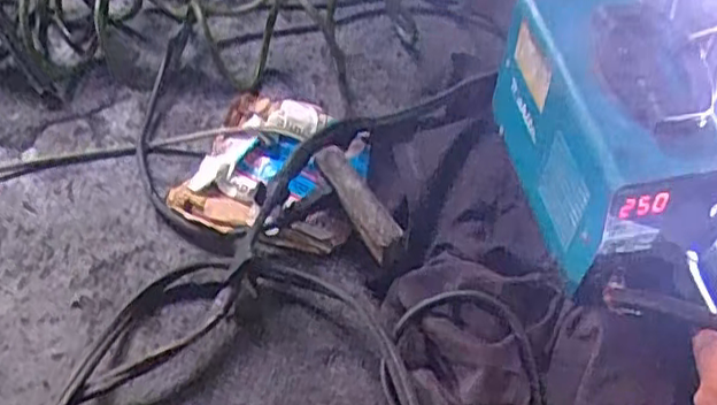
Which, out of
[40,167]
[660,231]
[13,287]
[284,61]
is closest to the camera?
[660,231]

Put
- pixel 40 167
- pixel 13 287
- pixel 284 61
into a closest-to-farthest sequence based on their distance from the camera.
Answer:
pixel 13 287 → pixel 40 167 → pixel 284 61

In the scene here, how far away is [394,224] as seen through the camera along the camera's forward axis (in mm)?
609

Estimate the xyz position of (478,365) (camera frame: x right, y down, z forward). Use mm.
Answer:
(86, 117, 549)

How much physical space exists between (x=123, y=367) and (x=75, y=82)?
12.39 inches

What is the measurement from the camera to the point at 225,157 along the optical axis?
672 mm

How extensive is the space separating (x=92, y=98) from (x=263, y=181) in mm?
206

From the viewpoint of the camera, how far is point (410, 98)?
730mm

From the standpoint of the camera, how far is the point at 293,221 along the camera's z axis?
646 millimetres

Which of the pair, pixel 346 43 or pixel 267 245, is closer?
pixel 267 245

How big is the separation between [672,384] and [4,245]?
1.749 feet

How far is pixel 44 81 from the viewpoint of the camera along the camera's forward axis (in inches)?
28.91

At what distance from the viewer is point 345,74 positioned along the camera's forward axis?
0.751 m

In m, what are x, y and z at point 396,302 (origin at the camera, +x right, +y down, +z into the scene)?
(0.030, 0.076, 0.587)

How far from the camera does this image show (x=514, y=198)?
26.14 inches

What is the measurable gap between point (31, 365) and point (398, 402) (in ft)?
0.907

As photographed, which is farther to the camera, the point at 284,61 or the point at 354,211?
the point at 284,61

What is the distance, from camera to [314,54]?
0.772 meters

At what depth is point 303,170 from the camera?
0.658 metres

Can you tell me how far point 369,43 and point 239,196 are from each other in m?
0.231

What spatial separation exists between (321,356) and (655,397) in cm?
24.4

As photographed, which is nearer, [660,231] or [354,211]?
[660,231]

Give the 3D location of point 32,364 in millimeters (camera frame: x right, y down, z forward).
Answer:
(-245, 122, 575)
